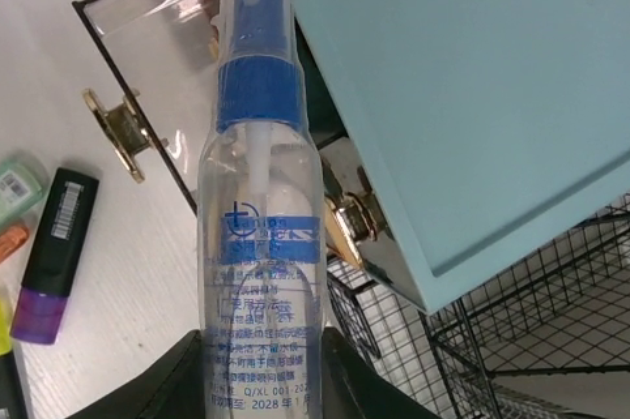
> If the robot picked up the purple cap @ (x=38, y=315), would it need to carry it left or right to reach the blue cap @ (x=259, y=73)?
right
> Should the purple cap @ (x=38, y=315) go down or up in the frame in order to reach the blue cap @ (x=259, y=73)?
up
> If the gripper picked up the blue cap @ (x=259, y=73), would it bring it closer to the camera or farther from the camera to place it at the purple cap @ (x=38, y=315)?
farther
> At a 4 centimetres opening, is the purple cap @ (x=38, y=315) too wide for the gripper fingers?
no
